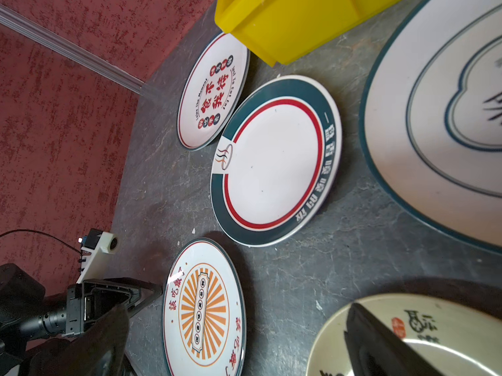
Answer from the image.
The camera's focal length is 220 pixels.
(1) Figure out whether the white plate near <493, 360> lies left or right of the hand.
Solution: right
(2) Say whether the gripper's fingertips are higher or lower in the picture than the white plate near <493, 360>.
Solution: higher
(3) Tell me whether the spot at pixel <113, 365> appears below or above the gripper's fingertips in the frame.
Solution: below
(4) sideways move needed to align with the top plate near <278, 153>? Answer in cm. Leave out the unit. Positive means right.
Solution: +5.3
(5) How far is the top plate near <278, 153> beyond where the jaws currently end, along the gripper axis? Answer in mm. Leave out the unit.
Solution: 179
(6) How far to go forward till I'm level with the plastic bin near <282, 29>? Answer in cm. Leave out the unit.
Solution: 20.6
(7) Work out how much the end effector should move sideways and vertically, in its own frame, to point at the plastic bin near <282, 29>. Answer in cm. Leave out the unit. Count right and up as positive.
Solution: [+5.2, +12.5]
